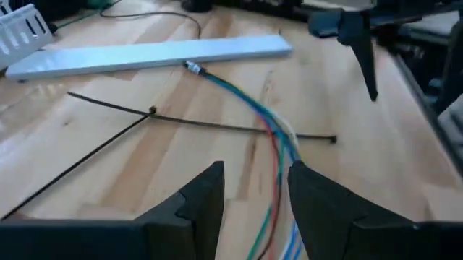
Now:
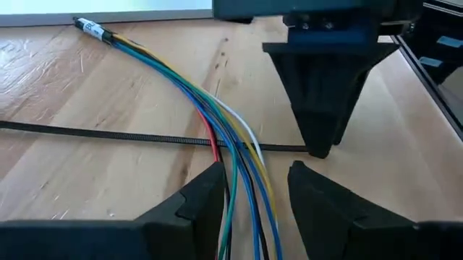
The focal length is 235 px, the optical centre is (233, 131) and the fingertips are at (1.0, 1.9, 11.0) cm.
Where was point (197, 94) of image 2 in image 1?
[257, 106]
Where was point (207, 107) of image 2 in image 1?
[264, 113]
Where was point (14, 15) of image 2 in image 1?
[152, 61]
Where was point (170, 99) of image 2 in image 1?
[242, 108]
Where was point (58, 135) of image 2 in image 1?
[188, 124]
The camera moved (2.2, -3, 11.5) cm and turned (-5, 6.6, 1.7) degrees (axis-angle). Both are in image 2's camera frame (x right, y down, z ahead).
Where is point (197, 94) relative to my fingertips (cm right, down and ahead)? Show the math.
In image 1: (257, 106)
Lens distortion: small
With the camera's turn undone = (257, 106) rotated by (5, -6.6, -1.7) degrees = (229, 85)
Disparity in x = 229 - 197 = 32 px
Pixels from centre = 229 - 233 = -4 px
Depth = (focal length × move right - pixels from centre × move ahead) / disparity = (235 × 2.2 - (-4) × 11.5) / 32 = (517 - (-46)) / 32 = 563 / 32 = 17.6 cm
Right of the camera = (x - centre x) × depth / focal length = (197 - 233) × 17.6 / 235 = -2.7 cm
Down from the camera = (y - centre y) × depth / focal length = (94 - 131) × 17.6 / 235 = -2.8 cm
From the fingertips = (right, down, depth) - fingertips = (-2.7, -2.8, 17.6) - (1.0, 1.9, 11.0) = (-3.7, -4.7, 6.6) cm
If I closed now, would that point be between the fingertips? no
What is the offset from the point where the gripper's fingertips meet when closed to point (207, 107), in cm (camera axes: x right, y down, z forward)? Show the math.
In image 1: (264, 113)
Lens distortion: small
With the camera's turn undone = (264, 113) rotated by (5, -6.6, -1.7) degrees = (236, 92)
Disparity in x = 236 - 207 = 29 px
Pixels from centre = 236 - 233 = 3 px
Depth = (focal length × move right - pixels from centre × move ahead) / disparity = (235 × 2.2 - 3 × 11.5) / 29 = (517 - 34.5) / 29 = 482.5 / 29 = 16.6 cm
Right of the camera = (x - centre x) × depth / focal length = (207 - 233) × 16.6 / 235 = -1.8 cm
Down from the camera = (y - centre y) × depth / focal length = (107 - 131) × 16.6 / 235 = -1.7 cm
From the fingertips = (right, down, depth) - fingertips = (-1.8, -1.7, 16.6) - (1.0, 1.9, 11.0) = (-2.8, -3.6, 5.6) cm
If I closed now, would that point be between the fingertips? no
